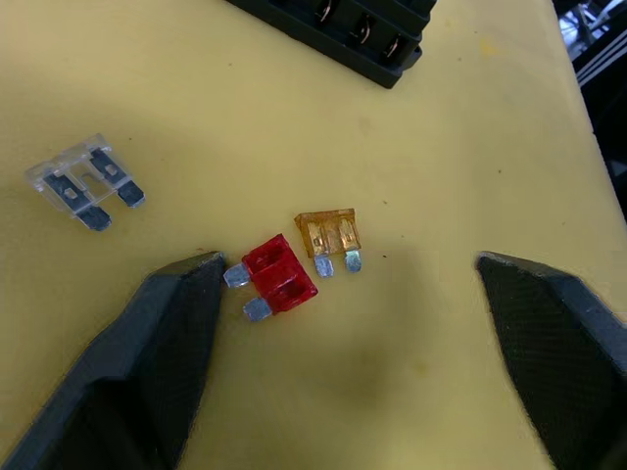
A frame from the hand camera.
[request] please estimate depth for the red fuse @ x=278, y=280
[millimeters]
[reply] 97 millimeters
[request] Depth to the spot at pixel x=184, y=96, please. [millimeters]
[reply] 116 millimeters
[request] Say the depth of the spot at pixel x=100, y=135. [millimeters]
[reply] 95 millimeters
[request] Given the spot at pixel x=145, y=336 and the spot at pixel x=230, y=75, return the one farther from the camera.
[reply] The spot at pixel x=230, y=75
